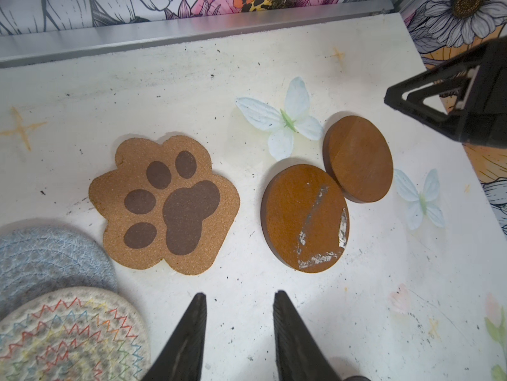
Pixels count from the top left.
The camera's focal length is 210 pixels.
(1) Would the paw-shaped cork coaster at pixel (167, 205) go between two walls 9 centimeters apart? Reply YES or NO.
Solution: NO
(2) how far is it the paw-shaped cork coaster at pixel (167, 205) to the scratched brown disc at pixel (304, 212)
(in centimeters) A rough figure will do.
Solution: around 14 centimeters
(3) Can you tell me which is farther away, the paw-shaped cork coaster at pixel (167, 205) or the scratched brown disc at pixel (304, 212)?
Solution: the scratched brown disc
